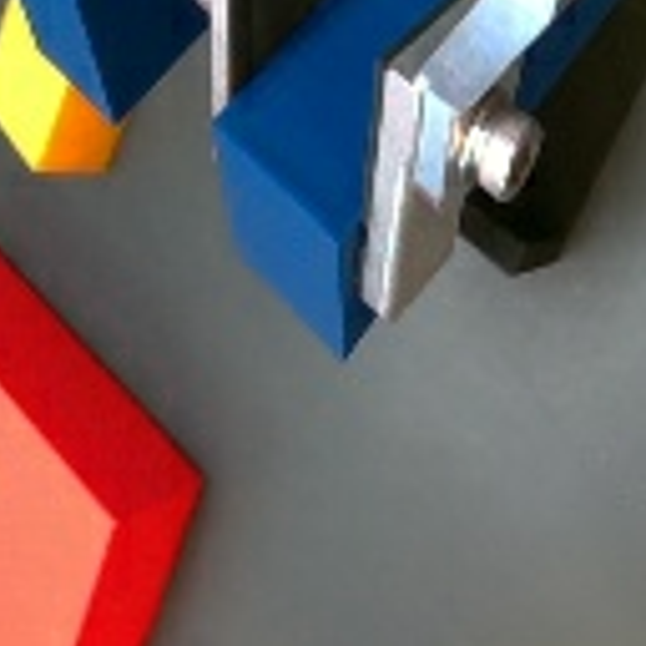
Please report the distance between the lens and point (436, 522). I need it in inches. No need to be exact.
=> 10 in
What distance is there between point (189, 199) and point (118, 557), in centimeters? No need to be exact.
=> 10 cm
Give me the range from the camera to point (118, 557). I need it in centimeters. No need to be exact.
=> 27 cm
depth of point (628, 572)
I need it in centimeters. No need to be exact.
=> 24 cm
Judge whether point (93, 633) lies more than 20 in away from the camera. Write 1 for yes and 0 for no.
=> 0
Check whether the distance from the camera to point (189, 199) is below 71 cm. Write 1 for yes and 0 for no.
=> 1
